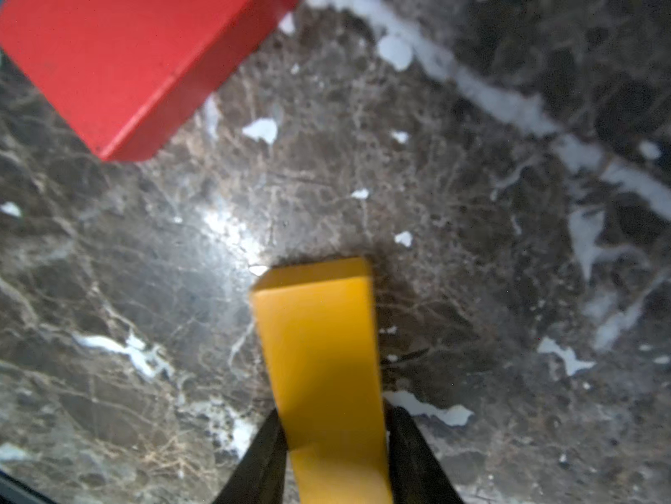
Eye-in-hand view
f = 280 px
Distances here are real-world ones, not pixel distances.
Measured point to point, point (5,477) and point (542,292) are 208 millimeters apart.
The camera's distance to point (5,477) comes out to 112 millimeters.
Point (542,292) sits 79 millimeters from the camera.
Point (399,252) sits 78 millimeters from the camera.
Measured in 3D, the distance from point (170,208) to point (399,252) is 64 millimeters.
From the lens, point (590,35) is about 63 millimeters away.
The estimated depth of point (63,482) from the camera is 111 millimeters.
